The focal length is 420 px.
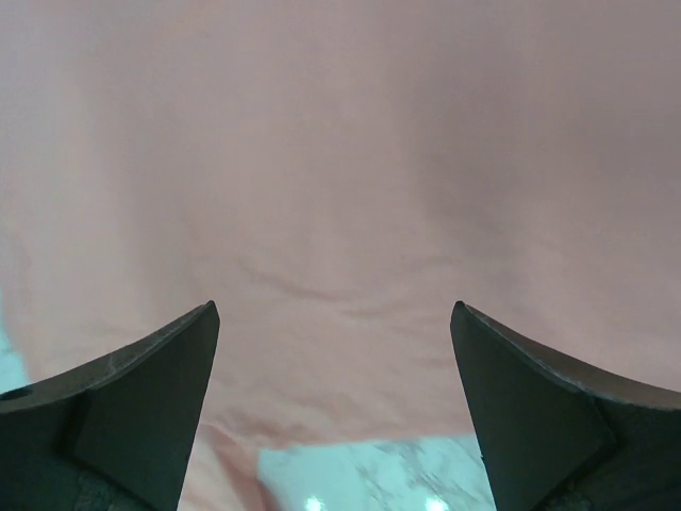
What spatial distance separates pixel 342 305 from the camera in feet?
0.950

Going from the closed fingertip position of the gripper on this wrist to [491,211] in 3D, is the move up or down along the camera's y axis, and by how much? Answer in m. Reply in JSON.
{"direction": "up", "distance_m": 0.047}

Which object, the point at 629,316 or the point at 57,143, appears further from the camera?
the point at 57,143

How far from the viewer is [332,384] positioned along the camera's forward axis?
0.304 meters

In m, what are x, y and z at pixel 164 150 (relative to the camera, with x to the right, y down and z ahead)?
(-0.137, -0.083, 0.325)

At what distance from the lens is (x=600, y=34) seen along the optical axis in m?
0.208

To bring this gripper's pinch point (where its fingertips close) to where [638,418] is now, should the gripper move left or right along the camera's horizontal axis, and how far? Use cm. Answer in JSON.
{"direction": "right", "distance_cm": 4.4}

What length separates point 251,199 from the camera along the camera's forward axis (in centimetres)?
30.3

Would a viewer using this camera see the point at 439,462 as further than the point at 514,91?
Yes

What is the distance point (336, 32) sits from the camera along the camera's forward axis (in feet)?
0.846

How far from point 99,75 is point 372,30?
234 millimetres

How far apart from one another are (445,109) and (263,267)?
0.165 meters

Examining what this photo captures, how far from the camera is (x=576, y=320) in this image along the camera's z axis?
234 mm

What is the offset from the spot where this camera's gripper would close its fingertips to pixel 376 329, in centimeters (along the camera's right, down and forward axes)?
(2.7, 2.9, 13.4)

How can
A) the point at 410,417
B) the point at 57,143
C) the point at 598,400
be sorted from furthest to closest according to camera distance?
the point at 57,143
the point at 410,417
the point at 598,400

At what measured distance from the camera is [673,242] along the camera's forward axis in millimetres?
211

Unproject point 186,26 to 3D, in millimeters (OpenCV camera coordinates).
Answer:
(-110, -167, 298)

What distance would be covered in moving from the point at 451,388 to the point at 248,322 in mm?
157

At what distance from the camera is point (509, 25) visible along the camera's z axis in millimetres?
222

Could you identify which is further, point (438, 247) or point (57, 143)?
point (57, 143)

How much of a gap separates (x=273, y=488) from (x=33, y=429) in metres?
0.328

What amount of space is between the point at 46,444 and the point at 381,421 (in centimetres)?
25.8

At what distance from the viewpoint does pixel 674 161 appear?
8.08 inches

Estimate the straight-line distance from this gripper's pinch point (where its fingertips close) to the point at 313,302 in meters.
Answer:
0.150

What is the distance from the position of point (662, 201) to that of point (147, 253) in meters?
0.357

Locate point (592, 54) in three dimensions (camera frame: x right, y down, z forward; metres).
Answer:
(0.130, -0.103, 0.210)

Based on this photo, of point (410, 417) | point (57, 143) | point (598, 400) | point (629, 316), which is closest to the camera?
point (598, 400)
